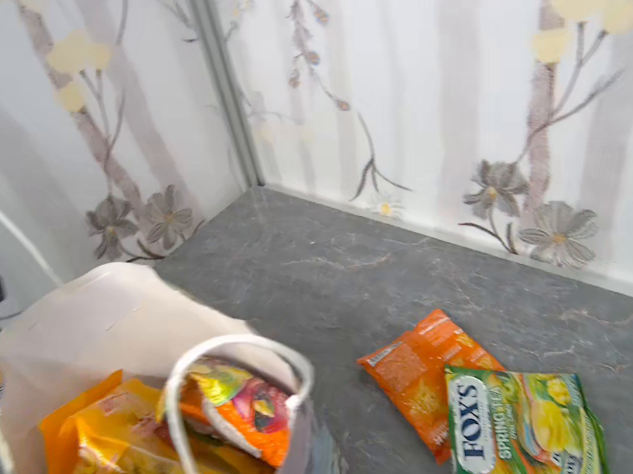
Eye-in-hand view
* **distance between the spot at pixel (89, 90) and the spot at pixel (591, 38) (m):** 0.670
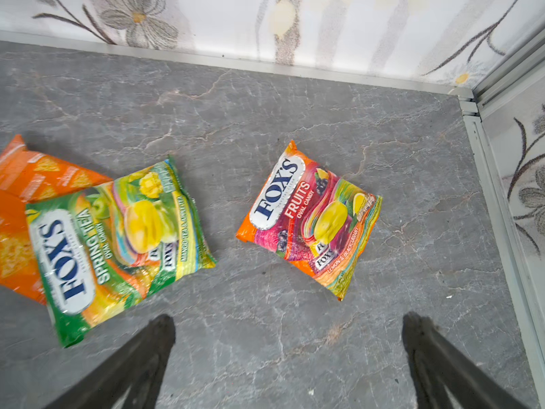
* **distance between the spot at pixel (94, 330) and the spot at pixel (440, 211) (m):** 0.442
